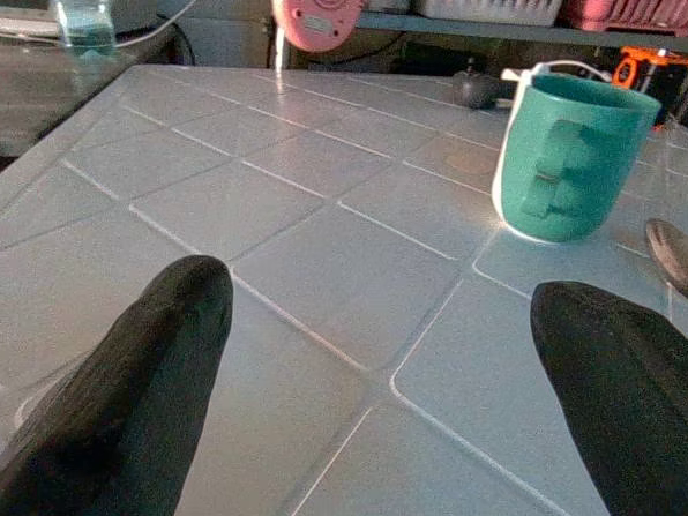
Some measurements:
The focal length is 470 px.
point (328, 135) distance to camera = 47 cm.
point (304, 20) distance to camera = 62 cm.
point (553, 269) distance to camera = 28 cm.
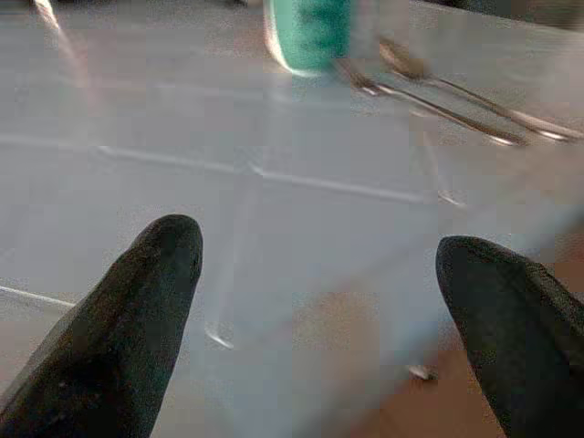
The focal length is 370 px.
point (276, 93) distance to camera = 32 cm.
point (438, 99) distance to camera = 30 cm.
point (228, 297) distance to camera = 16 cm.
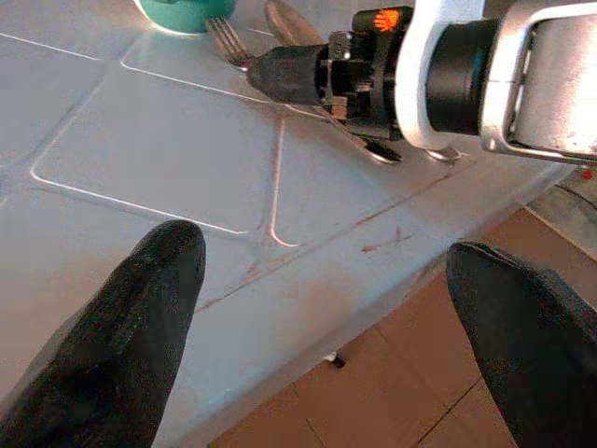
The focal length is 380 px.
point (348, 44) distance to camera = 16 cm.
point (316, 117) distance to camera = 23 cm.
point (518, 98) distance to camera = 13 cm.
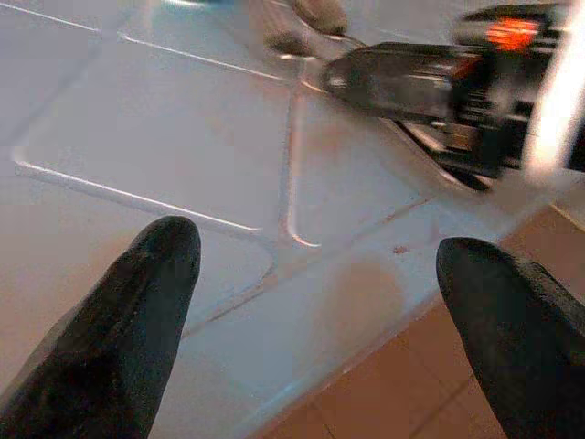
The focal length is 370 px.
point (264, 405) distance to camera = 10 cm.
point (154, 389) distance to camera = 7 cm.
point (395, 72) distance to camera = 16 cm.
